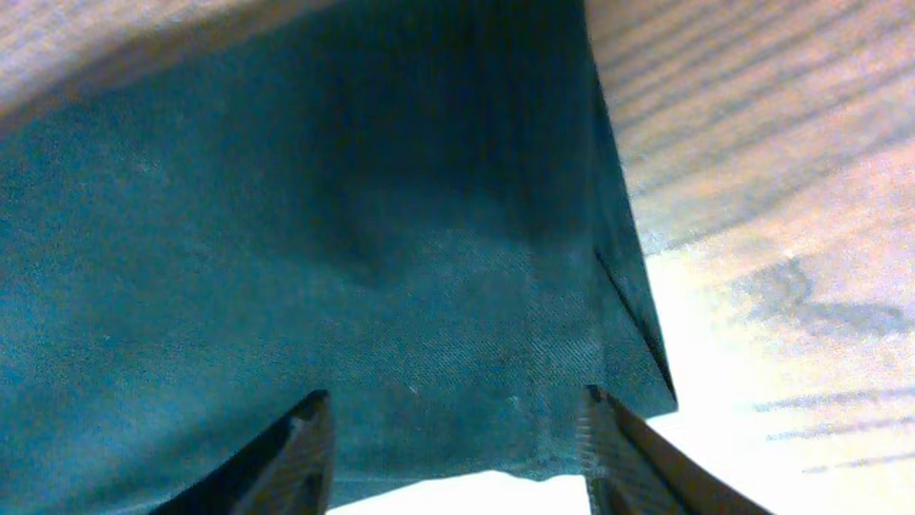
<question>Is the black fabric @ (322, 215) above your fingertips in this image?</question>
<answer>yes</answer>
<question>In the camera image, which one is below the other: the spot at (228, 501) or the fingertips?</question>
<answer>the spot at (228, 501)</answer>
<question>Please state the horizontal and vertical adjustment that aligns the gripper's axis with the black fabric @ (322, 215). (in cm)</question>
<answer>left: 3.5 cm / up: 3.0 cm</answer>
